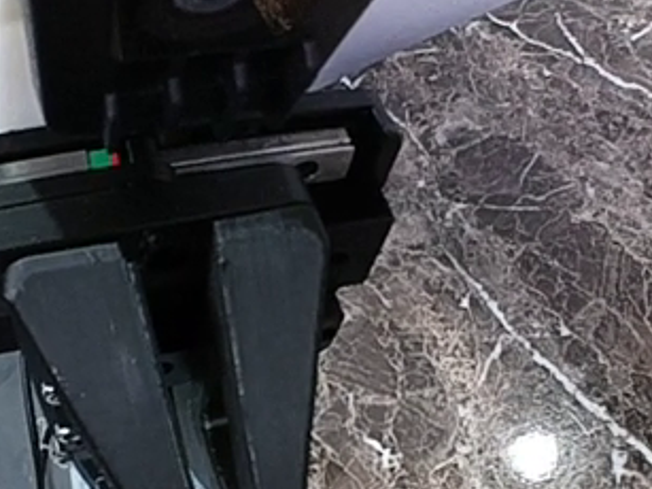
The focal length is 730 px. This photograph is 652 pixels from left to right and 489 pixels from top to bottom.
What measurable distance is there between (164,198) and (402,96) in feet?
1.826

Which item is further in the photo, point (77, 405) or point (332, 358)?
point (332, 358)

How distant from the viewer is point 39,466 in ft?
1.614

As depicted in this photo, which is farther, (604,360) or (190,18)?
(604,360)

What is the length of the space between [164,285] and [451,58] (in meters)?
0.590

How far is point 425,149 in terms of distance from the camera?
59.3cm

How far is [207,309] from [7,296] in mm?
33

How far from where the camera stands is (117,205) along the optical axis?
0.114 metres

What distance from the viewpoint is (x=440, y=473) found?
0.404 m

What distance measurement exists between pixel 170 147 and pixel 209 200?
1.3cm

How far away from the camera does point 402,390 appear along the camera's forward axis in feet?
1.481

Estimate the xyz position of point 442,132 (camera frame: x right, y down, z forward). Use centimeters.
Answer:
(9.8, -9.3, 60.0)

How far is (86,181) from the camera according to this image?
0.115 meters

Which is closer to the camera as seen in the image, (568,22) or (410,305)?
(410,305)

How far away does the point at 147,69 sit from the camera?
0.076 m

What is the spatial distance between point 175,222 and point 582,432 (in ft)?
1.127

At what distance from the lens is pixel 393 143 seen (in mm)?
144

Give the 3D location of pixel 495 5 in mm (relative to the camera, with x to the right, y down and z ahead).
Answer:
(184, -257, 743)

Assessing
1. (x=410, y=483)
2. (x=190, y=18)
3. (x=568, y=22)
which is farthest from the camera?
(x=568, y=22)

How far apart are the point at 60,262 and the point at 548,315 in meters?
0.394

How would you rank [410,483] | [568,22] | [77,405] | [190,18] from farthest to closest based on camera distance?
1. [568,22]
2. [410,483]
3. [77,405]
4. [190,18]

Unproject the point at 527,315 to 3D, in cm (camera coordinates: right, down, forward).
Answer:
(13.0, 4.5, 45.7)

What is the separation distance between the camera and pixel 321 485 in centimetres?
42.4
